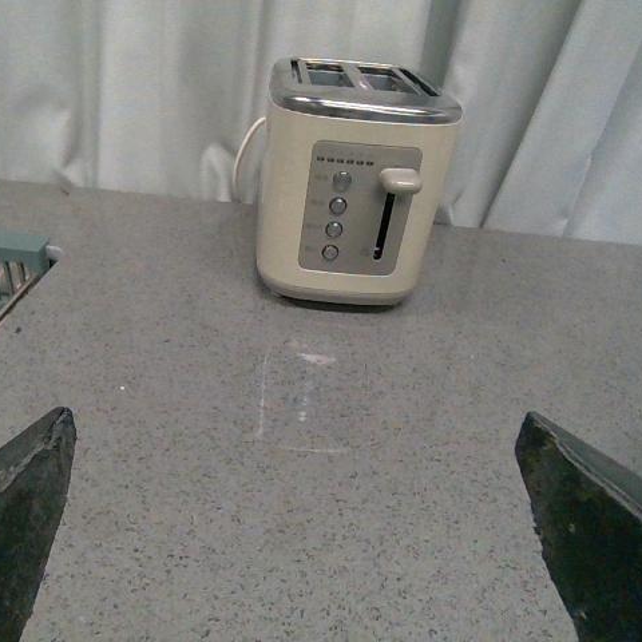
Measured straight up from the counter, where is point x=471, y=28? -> approx. 22.6 cm
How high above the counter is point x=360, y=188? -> approx. 12.1 cm
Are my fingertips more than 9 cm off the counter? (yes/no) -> yes
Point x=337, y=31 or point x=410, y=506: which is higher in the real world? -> point x=337, y=31
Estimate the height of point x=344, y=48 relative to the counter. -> approx. 19.6 cm
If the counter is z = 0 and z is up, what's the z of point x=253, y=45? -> approx. 19.2 cm
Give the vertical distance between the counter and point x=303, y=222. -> approx. 8.9 cm
